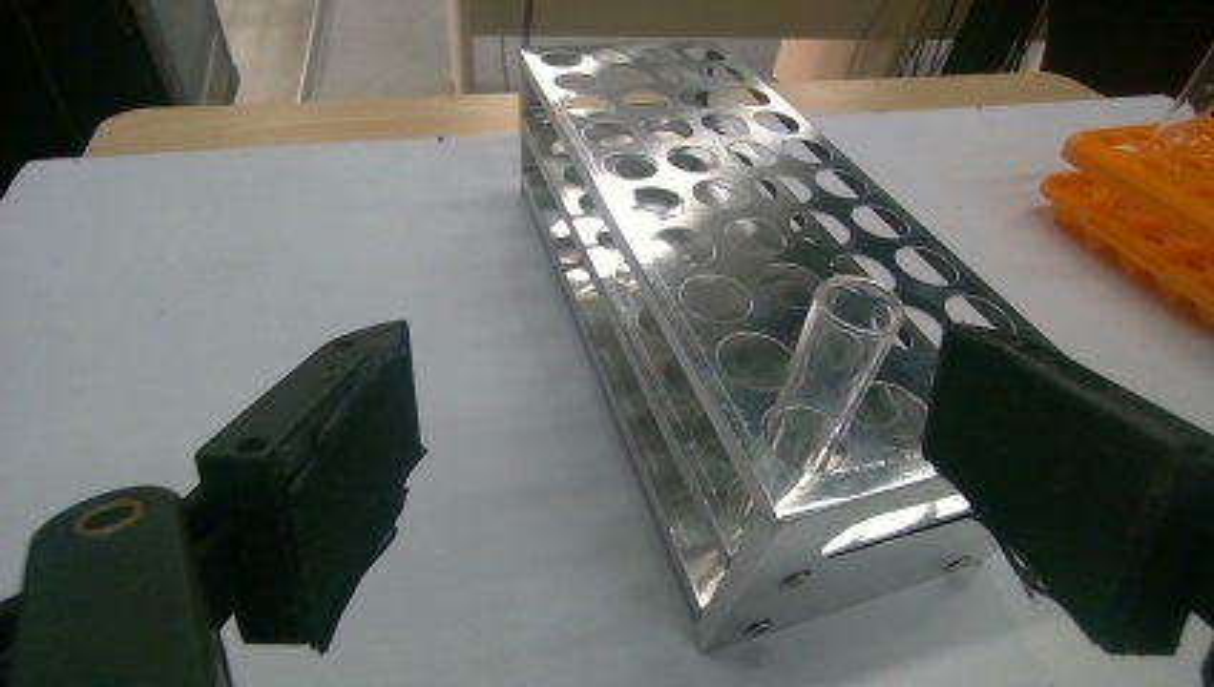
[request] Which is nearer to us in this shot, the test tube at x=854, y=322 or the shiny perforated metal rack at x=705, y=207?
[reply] the test tube
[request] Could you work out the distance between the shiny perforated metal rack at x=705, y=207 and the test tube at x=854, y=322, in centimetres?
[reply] 9.0 cm
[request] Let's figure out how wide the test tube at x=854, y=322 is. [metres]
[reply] 0.015 m
